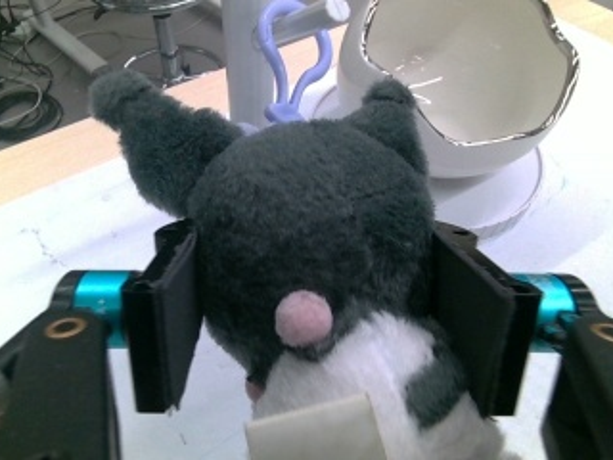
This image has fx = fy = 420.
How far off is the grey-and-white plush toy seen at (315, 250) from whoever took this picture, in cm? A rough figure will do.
8 cm
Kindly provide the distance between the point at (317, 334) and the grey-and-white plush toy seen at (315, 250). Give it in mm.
15 mm
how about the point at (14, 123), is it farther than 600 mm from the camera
yep
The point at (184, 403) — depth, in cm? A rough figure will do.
20 cm
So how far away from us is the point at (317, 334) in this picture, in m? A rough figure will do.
0.07 m
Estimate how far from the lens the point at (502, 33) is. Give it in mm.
277 mm
